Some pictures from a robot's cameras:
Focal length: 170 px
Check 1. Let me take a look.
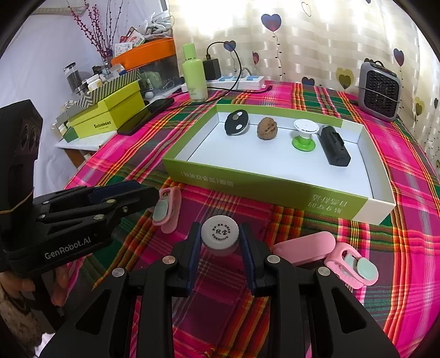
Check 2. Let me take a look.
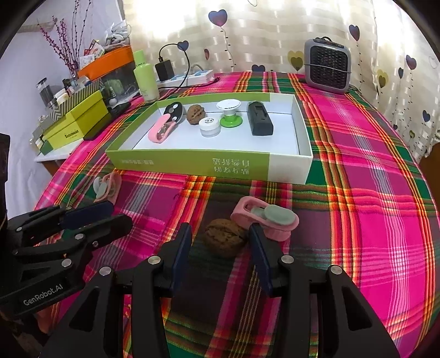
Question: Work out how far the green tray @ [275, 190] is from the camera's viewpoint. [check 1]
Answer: About 5.4 inches.

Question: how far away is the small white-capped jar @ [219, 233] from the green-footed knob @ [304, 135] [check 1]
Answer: About 6.3 inches.

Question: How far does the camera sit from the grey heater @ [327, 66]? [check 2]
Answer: About 9.9 inches.

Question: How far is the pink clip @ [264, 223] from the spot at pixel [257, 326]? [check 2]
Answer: About 2.9 inches.

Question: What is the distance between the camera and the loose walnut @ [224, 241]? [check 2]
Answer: About 4.2 inches.

